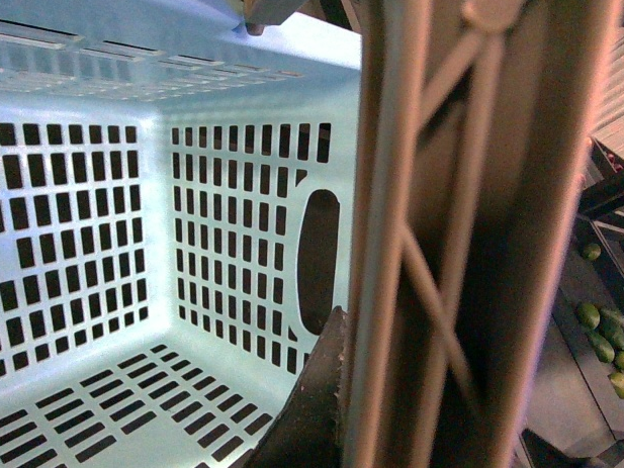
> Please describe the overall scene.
A pale plastic container with rows of slots in its sides and base occupies the left part of the view, and no items are visible inside it. A blurred, reddish-brown frame-like object with crossing ribs extends from top to bottom in the foreground. At the right edge, several green, rounded items rest on a dark surface.
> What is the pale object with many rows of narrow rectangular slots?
It is a perforated plastic crate or basket.
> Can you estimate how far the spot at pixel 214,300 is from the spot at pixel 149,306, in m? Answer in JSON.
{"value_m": 0.066}
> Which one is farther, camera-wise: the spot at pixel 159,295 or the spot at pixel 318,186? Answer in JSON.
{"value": "spot at pixel 159,295"}
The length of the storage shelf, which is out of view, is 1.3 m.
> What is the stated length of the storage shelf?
The stated length of the storage shelf is 1.3 m.
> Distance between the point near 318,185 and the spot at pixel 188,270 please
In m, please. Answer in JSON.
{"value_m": 0.155}
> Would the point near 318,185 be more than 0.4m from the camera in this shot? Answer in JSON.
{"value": false}
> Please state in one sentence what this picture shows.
The picture shows a close view of the inside of a pale, perforated plastic container, with a blurred reddish-brown object in the foreground and several green, rounded items at the right.
